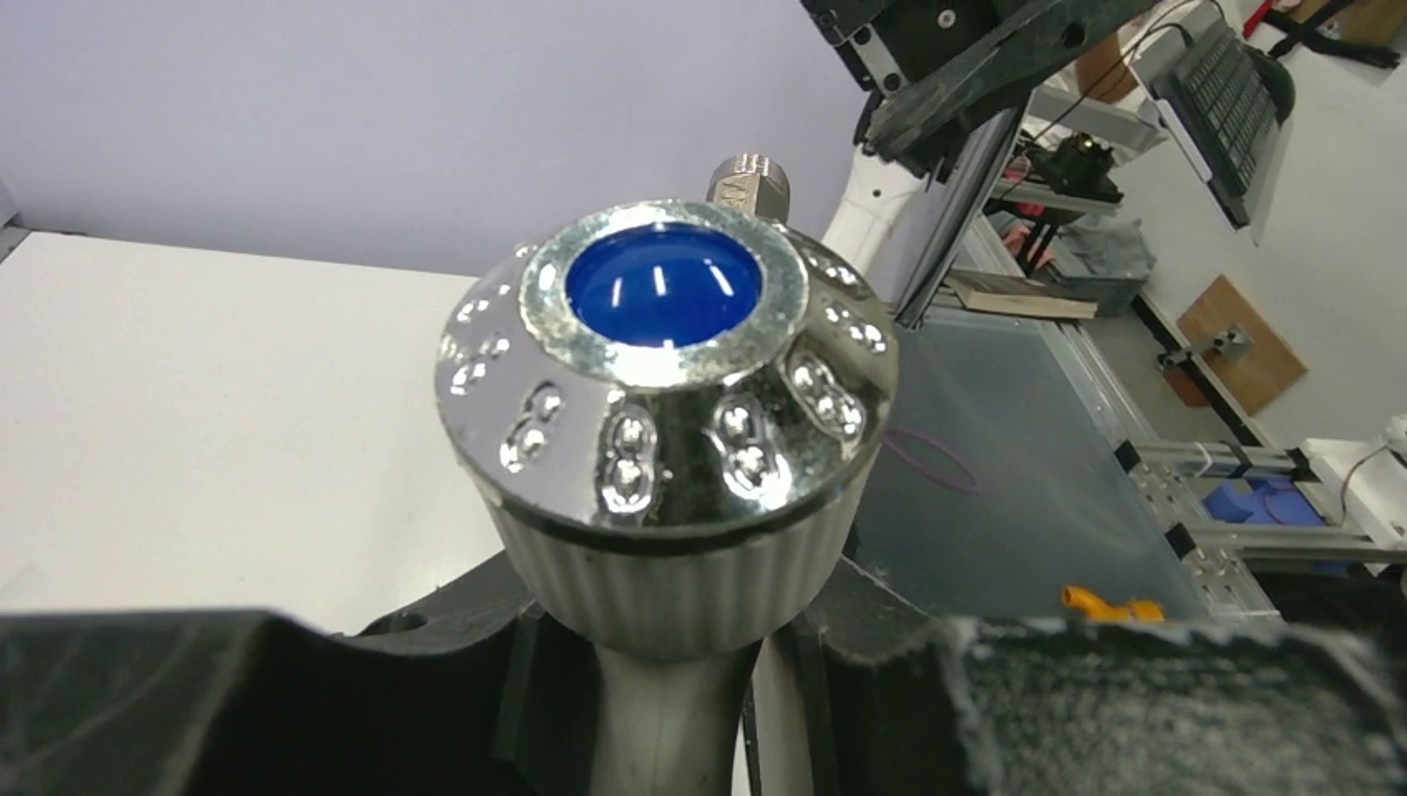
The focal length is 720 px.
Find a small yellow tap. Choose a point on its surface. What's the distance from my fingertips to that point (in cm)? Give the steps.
Where the fingertips would meet: pixel (690, 486), depth: about 14.9 cm
Small yellow tap: pixel (1087, 604), depth: about 67.4 cm
Ahead = object depth - fingertip depth = 67.4 - 14.9 = 52.5 cm
Right of the fingertips: about 35.8 cm
Down from the fingertips: about 17.0 cm
Total distance = sqrt(ahead^2 + right^2 + down^2) = sqrt(52.5^2 + 35.8^2 + 17.0^2) = 65.8 cm
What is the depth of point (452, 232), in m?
0.847
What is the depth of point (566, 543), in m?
0.060
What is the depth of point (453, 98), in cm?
73.6
